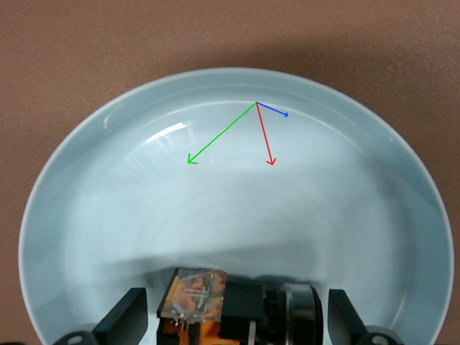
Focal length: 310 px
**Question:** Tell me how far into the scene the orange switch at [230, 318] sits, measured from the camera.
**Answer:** About 4.7 in

